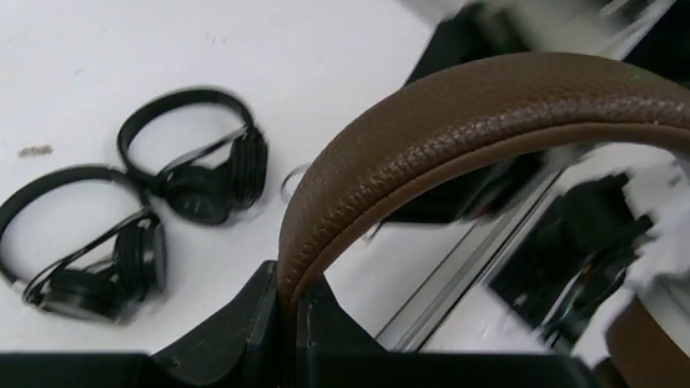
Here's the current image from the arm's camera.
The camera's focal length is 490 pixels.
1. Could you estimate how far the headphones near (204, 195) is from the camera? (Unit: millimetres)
~470 millimetres
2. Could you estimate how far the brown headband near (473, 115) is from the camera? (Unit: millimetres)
~92 millimetres
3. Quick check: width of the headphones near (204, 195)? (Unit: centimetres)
~13.5 centimetres
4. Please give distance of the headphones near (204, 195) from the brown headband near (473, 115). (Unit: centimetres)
~40.1 centimetres
